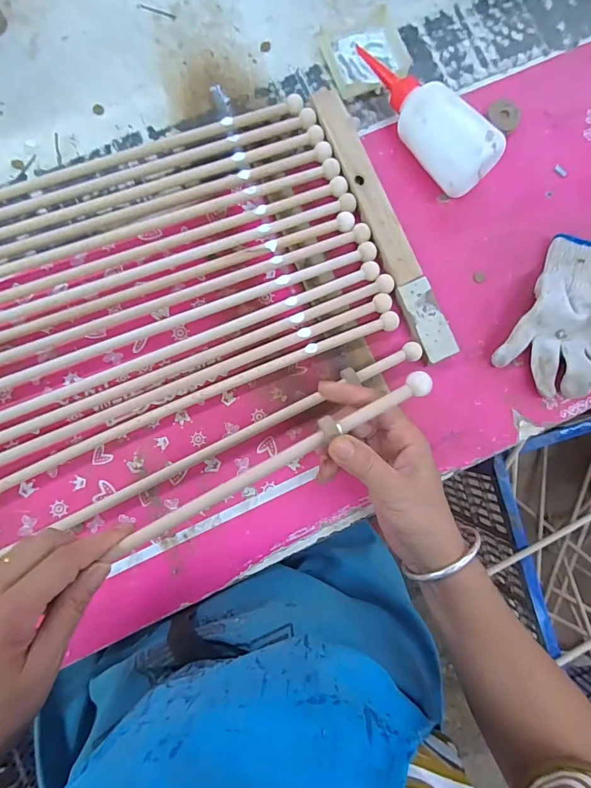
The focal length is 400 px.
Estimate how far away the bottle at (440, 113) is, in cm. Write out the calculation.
Endpoints: (356, 46), (475, 186)
Actual size ~ 18.0 cm
Size in pixels = sqrt((475 - 356)**2 + (186 - 46)**2) = 184 px
Depth = focal length * actual size / size in pixels = 400 * 18.0 / 184 = 39.1 cm
